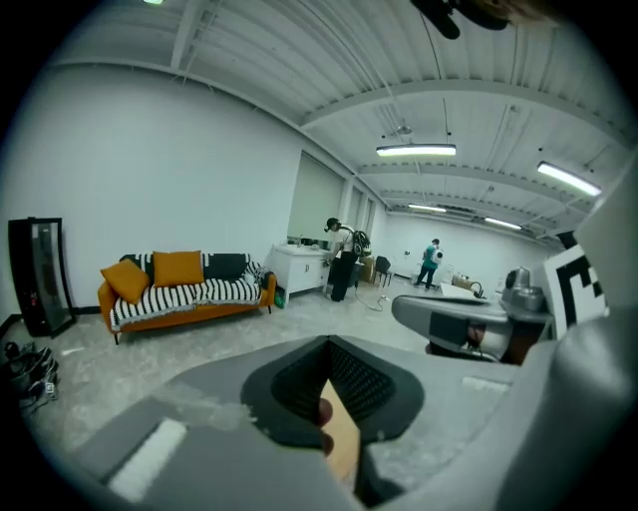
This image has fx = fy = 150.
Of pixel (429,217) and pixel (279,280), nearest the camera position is pixel (279,280).
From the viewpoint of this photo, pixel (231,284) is 4.7 ft away.
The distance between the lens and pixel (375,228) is 16.2 ft.
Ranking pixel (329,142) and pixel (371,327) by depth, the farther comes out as pixel (329,142).
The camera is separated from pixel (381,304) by 8.6 ft.
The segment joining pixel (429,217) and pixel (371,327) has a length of 14.3 ft.
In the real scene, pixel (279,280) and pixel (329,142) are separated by 8.4 ft, point to point.
